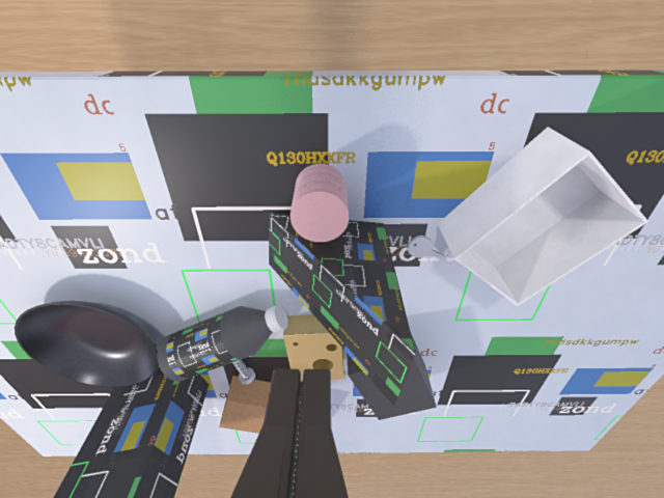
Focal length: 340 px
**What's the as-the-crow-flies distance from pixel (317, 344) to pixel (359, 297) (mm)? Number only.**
191

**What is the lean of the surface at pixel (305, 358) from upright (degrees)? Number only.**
90

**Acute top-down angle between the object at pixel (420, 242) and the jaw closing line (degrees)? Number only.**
29

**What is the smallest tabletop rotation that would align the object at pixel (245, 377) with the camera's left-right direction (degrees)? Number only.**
77

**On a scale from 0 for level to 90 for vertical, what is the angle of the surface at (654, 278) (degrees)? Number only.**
0

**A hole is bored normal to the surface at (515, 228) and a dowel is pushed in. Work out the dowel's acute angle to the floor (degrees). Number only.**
90

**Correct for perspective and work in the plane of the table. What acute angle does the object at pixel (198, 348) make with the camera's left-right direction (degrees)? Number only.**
27

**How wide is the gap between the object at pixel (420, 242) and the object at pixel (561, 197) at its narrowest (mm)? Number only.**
18

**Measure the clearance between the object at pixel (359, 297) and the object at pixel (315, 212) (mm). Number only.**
10

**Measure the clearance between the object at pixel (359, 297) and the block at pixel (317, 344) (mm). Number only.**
74

